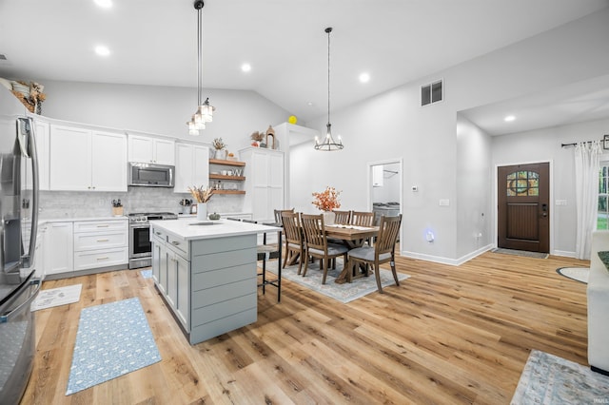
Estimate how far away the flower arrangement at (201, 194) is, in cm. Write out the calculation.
Opposite edges: (189, 191), (214, 191)
Real size ≈ 27.7 cm
Size in pixels = 214 - 189 = 25 px
Focal length ≈ 250 px
Depth = focal length · real size / size in pixels = 250 · 27.7 / 25 = 277.0 cm
